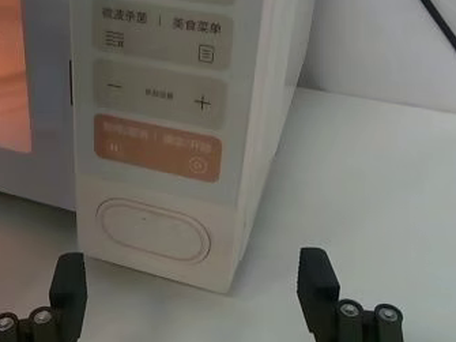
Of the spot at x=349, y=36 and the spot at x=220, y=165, the spot at x=220, y=165 is higher.
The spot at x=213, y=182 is 7.7 cm above the table.
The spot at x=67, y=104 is 10.1 cm above the table.
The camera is 21.2 cm above the table.
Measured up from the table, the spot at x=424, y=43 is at 6.1 cm.
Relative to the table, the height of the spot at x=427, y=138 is 0.0 cm.
